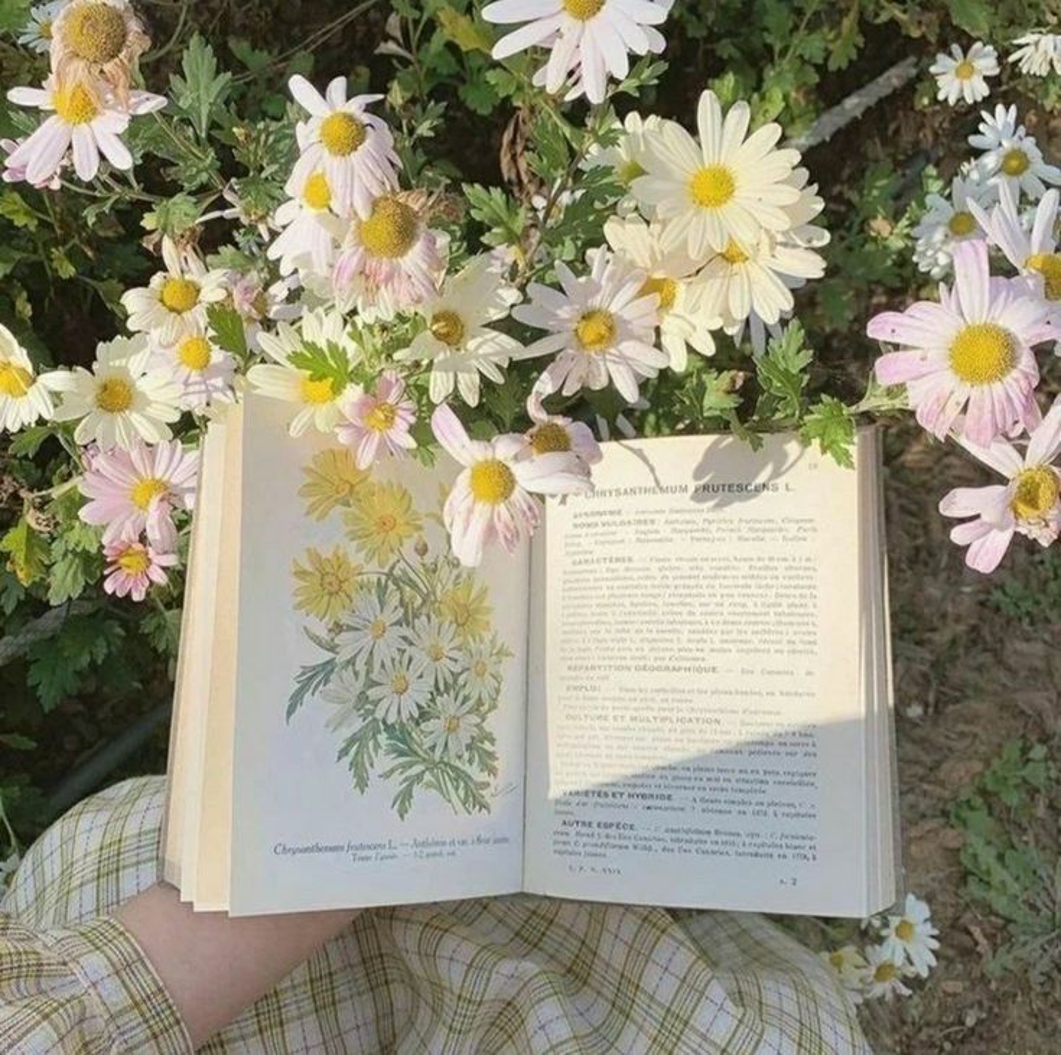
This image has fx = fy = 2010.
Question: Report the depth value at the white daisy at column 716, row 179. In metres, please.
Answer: 0.66 m

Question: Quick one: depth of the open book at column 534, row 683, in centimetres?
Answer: 73 cm

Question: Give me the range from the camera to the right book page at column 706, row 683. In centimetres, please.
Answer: 71 cm

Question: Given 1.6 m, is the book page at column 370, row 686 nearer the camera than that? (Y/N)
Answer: Y

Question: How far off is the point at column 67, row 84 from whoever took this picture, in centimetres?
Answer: 66 cm

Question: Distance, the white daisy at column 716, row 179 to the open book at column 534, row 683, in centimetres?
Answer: 19 cm

